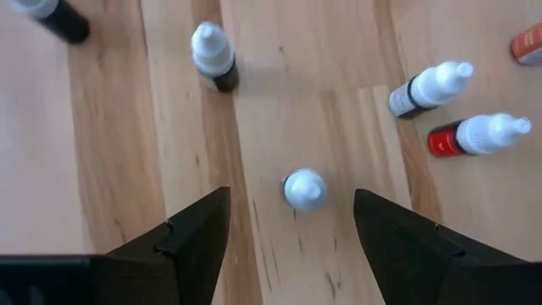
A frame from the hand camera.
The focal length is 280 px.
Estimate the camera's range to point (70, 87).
About 6.0 in
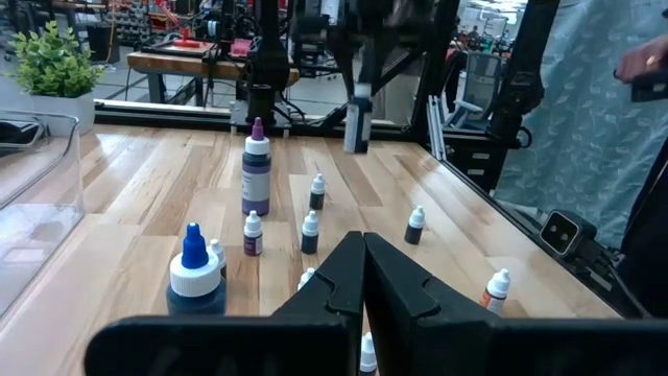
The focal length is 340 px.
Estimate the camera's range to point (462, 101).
About 113.8 in
